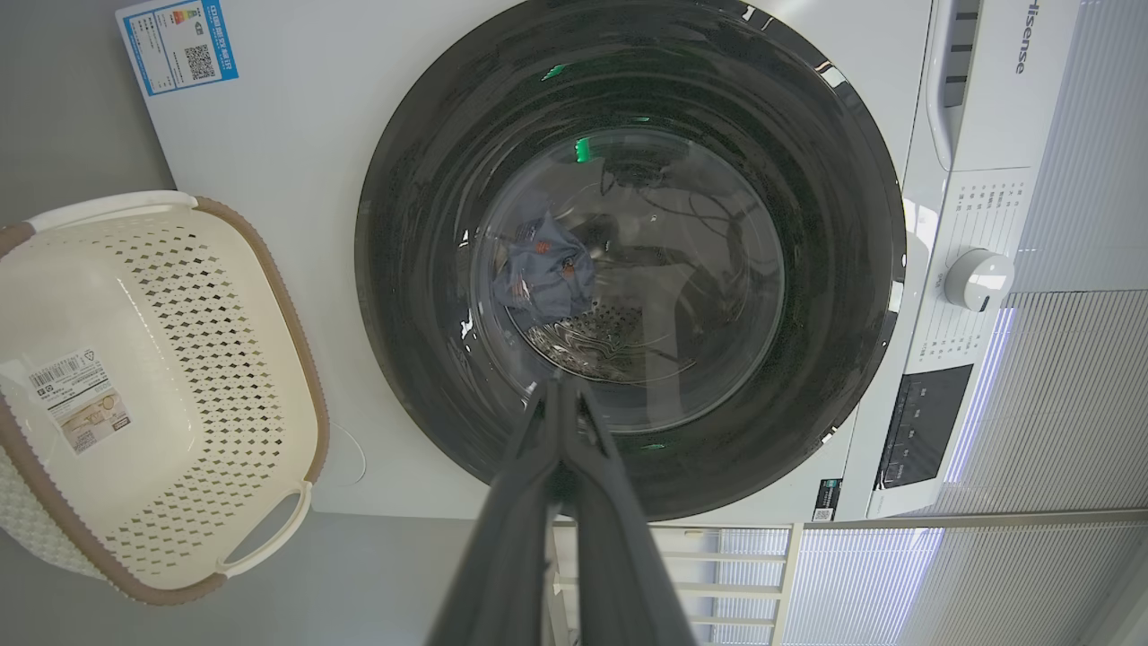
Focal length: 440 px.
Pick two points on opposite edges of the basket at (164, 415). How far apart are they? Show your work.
True span: about 28.0 cm
Endpoints: (164, 191), (164, 604)
Span in the image = 604 - 191 = 413 px
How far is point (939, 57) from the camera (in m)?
0.298
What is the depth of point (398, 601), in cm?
80.3
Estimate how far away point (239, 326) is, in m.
0.413
